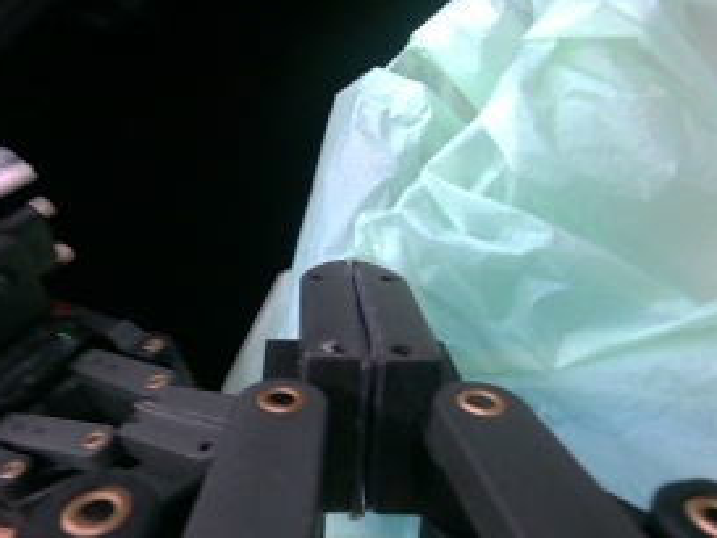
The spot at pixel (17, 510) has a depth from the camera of 13cm.
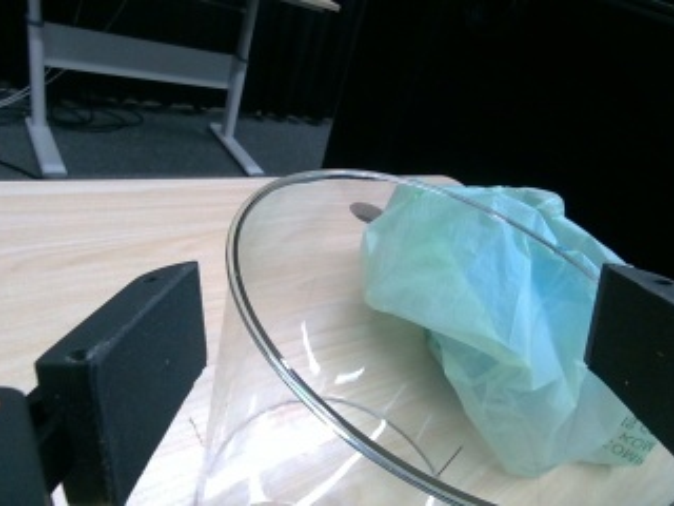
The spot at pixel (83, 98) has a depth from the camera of 215cm.
